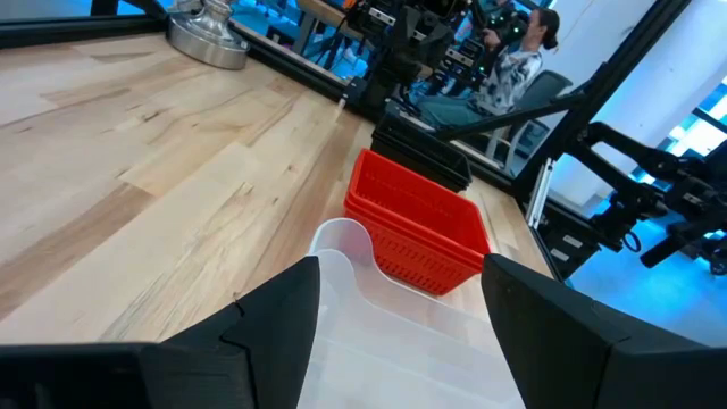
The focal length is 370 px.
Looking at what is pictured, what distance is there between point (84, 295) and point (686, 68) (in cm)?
489.2

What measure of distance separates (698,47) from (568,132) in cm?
415.5

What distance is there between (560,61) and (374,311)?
410.2cm

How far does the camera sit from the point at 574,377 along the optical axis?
0.066 m

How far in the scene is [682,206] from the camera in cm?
74.6

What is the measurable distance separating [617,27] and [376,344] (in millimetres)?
4152

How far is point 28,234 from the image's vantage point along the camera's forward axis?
9.05 inches

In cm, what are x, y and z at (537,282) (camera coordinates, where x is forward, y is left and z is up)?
(8.4, -3.9, -1.7)

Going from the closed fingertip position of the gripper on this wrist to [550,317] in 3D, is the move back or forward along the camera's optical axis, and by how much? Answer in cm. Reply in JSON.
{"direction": "back", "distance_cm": 3.7}

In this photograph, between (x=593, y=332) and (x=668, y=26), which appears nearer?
(x=593, y=332)

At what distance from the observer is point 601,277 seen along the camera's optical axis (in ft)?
8.780

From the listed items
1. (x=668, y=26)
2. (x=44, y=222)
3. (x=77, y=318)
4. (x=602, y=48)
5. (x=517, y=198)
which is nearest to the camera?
(x=77, y=318)

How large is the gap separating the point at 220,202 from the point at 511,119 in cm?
59.5

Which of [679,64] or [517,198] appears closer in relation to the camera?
[517,198]

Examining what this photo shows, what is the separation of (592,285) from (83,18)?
9.591 feet

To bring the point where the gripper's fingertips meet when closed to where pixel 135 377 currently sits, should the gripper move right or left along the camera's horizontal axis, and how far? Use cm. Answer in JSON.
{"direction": "left", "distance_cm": 3.3}

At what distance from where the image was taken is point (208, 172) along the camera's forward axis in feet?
1.204

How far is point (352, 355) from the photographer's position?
0.277 meters

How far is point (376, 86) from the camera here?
0.725m

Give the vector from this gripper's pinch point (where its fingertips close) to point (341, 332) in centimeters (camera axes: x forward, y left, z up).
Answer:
(17.8, 3.0, -7.8)

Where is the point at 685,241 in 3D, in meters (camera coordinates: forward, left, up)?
(0.756, -0.662, -0.069)

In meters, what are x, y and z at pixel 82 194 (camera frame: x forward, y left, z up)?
(0.273, 0.214, 0.010)

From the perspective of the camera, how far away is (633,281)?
284.1 centimetres

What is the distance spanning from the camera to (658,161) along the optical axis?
0.802 meters

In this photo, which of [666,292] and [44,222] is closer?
[44,222]

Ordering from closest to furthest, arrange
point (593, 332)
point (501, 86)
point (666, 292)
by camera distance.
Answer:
1. point (593, 332)
2. point (501, 86)
3. point (666, 292)

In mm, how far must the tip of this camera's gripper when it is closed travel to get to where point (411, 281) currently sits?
278
